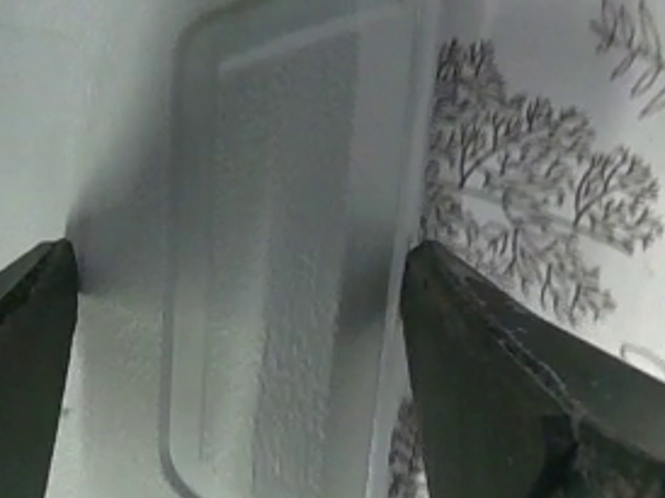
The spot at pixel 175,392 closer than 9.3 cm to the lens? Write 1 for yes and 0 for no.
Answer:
0
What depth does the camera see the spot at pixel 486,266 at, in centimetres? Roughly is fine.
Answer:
17 cm
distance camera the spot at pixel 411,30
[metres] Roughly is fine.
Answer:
0.12 m
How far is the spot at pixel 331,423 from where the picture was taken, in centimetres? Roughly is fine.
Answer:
14 cm
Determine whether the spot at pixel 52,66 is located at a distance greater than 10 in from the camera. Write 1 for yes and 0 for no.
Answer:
0
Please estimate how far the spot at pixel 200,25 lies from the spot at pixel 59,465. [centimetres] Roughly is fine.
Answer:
8 cm
